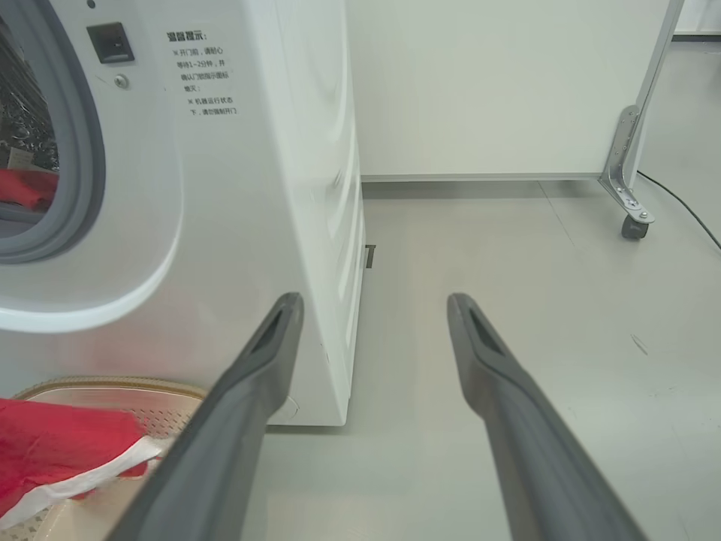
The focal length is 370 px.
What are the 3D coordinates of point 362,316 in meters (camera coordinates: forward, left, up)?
(0.652, -0.002, -0.083)

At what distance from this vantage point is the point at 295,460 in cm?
45.0

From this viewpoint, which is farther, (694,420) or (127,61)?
(694,420)

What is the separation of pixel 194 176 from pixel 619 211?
0.941m

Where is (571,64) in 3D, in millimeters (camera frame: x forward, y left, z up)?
(721, -404, 395)

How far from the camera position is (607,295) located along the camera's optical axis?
64.3cm

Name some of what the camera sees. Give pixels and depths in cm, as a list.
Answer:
- drum [4, 186]: 34.9 cm
- castor [636, 231]: 74.5 cm

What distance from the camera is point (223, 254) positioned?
283mm

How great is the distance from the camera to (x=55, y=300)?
0.345m

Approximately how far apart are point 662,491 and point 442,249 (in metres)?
0.531

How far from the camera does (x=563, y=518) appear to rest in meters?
0.050

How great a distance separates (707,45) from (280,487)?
3.723m

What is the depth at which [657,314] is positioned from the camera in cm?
59.9

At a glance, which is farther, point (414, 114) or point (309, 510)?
point (414, 114)

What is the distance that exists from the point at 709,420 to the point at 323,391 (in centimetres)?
50.2

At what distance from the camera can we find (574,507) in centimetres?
5.1

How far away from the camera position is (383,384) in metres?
0.533

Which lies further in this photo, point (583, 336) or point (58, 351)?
point (583, 336)
